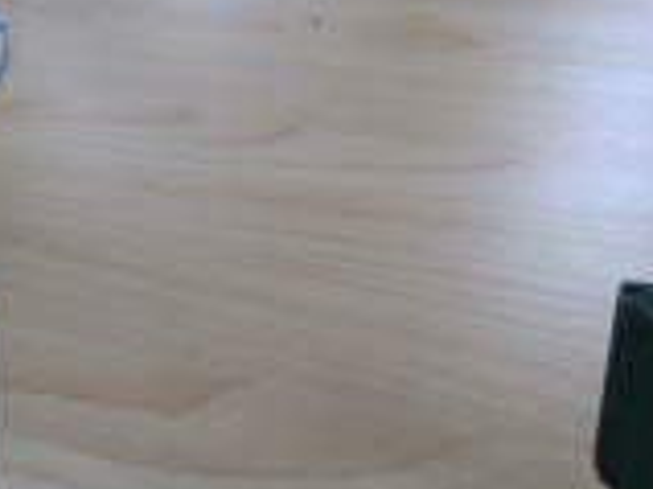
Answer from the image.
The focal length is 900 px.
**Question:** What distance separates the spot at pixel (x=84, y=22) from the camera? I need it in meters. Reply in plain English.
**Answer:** The range from the camera to the spot at pixel (x=84, y=22) is 0.323 m.

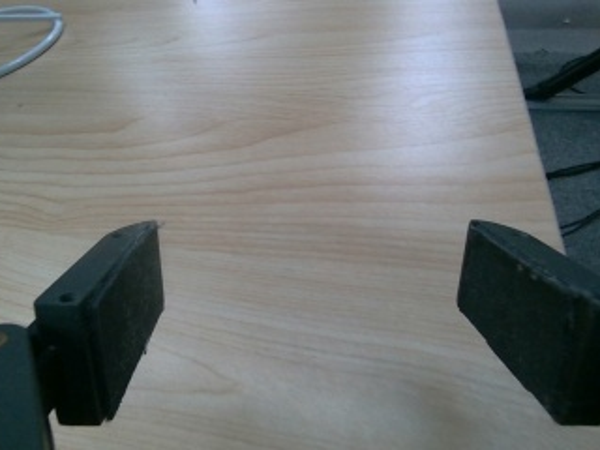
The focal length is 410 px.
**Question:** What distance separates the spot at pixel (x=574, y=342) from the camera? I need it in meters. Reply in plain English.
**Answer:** The range from the camera to the spot at pixel (x=574, y=342) is 0.068 m.

